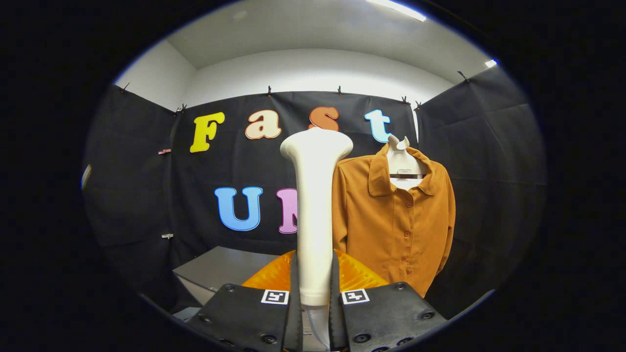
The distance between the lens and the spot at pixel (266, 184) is 90.9 cm.
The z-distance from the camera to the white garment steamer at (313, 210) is 13.0 cm.
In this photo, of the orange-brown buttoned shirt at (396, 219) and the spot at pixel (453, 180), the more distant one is the spot at pixel (453, 180).
